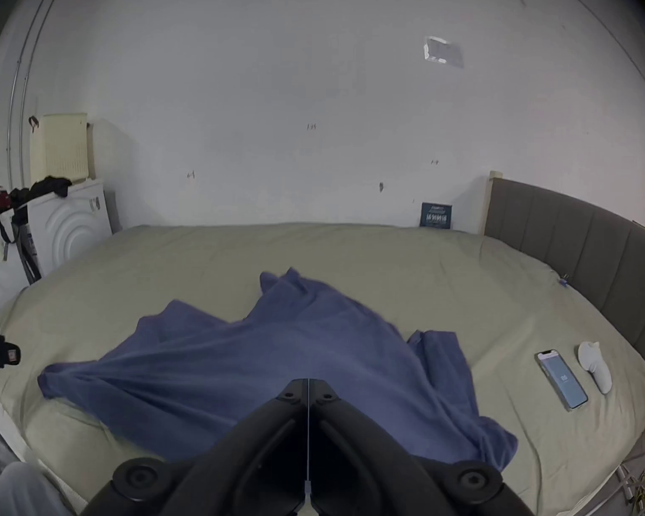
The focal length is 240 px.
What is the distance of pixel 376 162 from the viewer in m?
1.08

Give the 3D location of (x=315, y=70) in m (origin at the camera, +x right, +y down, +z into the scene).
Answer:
(-0.021, -0.892, 0.912)

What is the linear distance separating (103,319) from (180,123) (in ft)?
3.56

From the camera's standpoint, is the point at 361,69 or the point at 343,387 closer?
the point at 343,387

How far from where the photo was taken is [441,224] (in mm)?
1167

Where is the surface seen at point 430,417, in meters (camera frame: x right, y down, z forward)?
(0.124, 0.175, 0.210)

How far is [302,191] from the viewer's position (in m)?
1.13

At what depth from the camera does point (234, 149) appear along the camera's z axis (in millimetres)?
1056

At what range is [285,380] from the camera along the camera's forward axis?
0.28 meters

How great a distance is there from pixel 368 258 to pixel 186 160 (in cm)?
106.0

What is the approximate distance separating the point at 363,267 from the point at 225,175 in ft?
2.87

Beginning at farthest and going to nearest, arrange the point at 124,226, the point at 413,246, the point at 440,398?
the point at 124,226 → the point at 413,246 → the point at 440,398

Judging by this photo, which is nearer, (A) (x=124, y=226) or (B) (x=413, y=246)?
(B) (x=413, y=246)

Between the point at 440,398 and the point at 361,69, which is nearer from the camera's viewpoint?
the point at 440,398

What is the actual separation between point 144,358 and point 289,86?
118.0 centimetres

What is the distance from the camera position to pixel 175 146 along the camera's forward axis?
1035mm

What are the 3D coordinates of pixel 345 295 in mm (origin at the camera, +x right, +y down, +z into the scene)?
(47, 78, 489)

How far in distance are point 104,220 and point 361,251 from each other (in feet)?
4.73

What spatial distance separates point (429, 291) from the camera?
20.74 inches

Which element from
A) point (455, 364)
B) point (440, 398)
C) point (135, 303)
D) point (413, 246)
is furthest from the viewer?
point (413, 246)

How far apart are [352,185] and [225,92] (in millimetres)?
797

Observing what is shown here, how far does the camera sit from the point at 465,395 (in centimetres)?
25.3

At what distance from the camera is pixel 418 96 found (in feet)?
3.09
